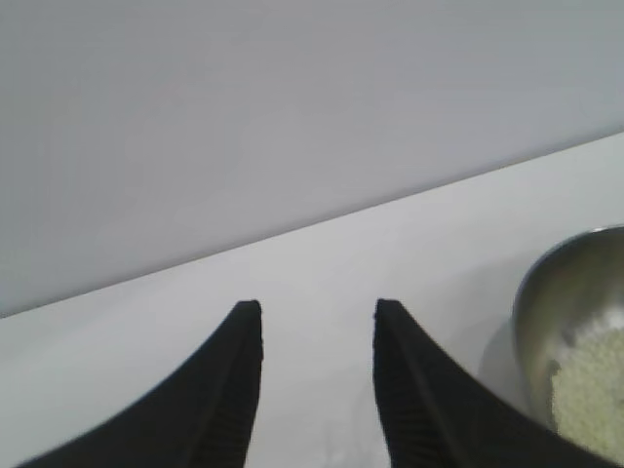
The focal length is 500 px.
The depth of pixel (246, 154) is 44 cm.
Of the two, pixel (179, 372) and pixel (203, 130), the farther is pixel (203, 130).
The range from the camera to pixel (80, 185) is 41 cm.
